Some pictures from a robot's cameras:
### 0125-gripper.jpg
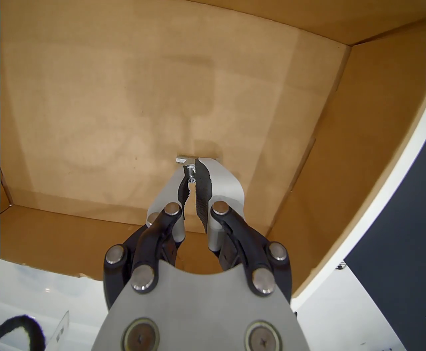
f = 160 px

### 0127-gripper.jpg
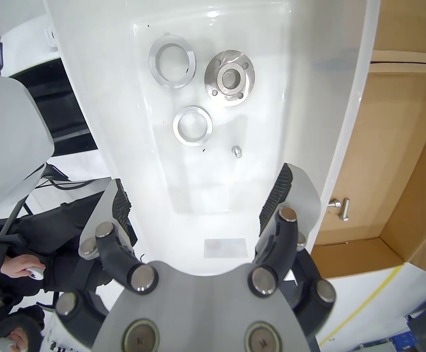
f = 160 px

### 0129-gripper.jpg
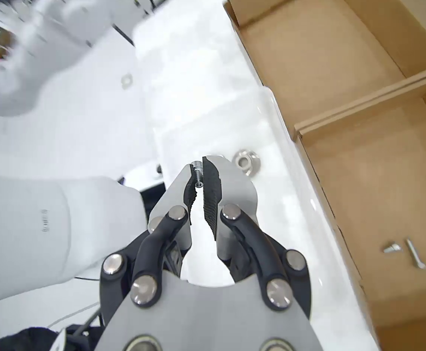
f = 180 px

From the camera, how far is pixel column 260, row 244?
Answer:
Around 7.2 cm
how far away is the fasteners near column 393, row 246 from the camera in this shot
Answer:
Around 24.1 cm
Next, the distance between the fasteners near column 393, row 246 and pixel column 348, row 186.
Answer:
Around 10.4 cm
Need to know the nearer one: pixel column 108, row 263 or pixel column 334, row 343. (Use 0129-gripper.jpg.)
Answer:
Pixel column 108, row 263
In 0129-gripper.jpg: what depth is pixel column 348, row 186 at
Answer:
Around 27.8 cm
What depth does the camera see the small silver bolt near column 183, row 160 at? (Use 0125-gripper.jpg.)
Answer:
Around 14.2 cm
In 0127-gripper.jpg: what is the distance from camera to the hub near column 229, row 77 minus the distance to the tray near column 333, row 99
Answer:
Around 4.3 cm
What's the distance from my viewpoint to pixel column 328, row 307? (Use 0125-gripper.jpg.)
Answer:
Around 32.6 cm
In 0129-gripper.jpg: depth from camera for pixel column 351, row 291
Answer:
Around 26.4 cm
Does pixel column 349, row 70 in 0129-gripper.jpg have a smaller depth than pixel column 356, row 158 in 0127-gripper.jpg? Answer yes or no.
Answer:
No
